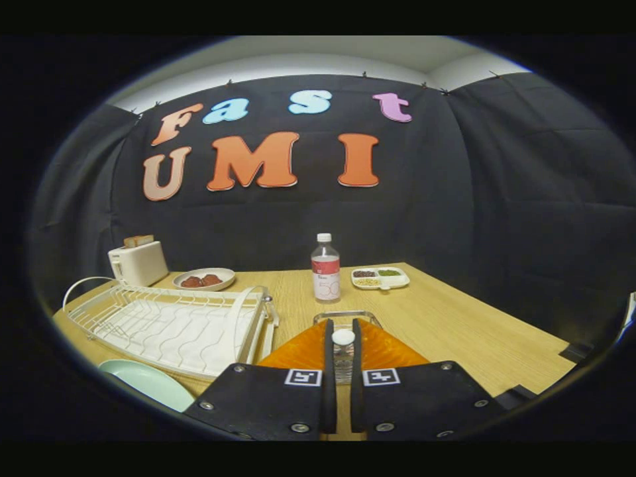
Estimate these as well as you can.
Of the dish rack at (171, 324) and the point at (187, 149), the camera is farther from the point at (187, 149).
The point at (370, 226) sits 0.744 m from the camera.
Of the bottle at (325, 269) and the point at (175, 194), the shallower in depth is the bottle at (325, 269).
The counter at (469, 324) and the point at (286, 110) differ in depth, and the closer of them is the counter at (469, 324).
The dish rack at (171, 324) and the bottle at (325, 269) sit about 0.337 m from each other.
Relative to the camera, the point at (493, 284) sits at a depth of 0.674 m.
